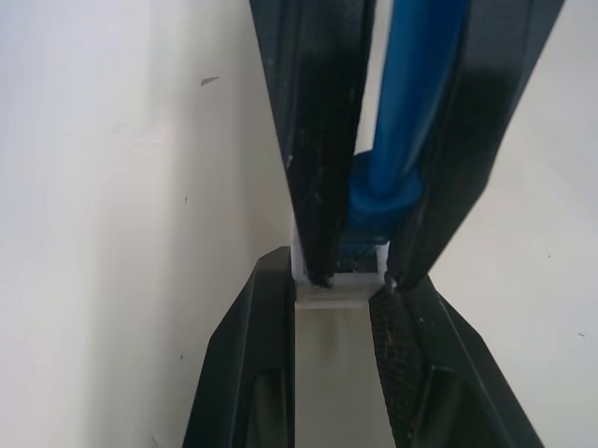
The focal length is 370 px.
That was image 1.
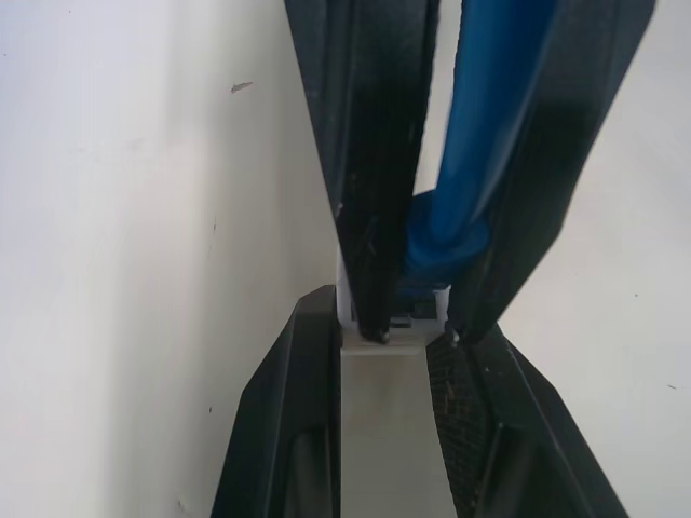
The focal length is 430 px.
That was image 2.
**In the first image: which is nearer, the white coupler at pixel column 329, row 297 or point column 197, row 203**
white coupler at pixel column 329, row 297

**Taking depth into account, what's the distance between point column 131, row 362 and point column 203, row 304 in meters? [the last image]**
0.024

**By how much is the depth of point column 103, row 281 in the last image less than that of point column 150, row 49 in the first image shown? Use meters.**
0.028

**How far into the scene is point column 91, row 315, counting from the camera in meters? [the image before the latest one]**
0.113

